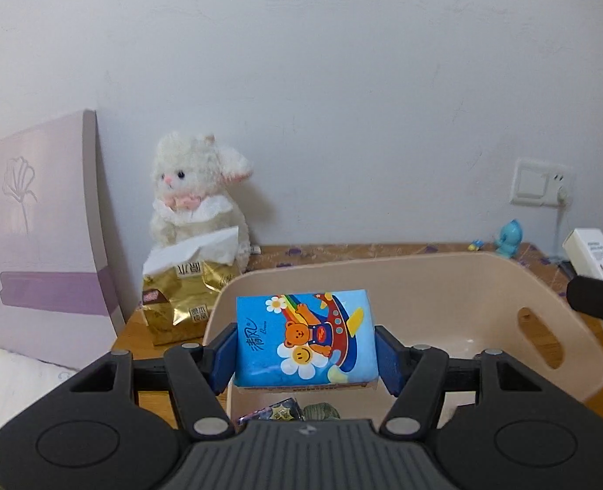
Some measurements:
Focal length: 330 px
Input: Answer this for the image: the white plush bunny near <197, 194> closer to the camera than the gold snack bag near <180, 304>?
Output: no
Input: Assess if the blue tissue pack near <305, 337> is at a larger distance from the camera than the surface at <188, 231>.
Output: no
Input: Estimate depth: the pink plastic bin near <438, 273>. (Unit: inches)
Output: about 12.2 in
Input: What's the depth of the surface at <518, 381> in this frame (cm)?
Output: about 7.4 cm
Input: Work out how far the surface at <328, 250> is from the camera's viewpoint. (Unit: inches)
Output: about 22.6 in
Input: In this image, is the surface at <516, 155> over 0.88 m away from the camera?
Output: no
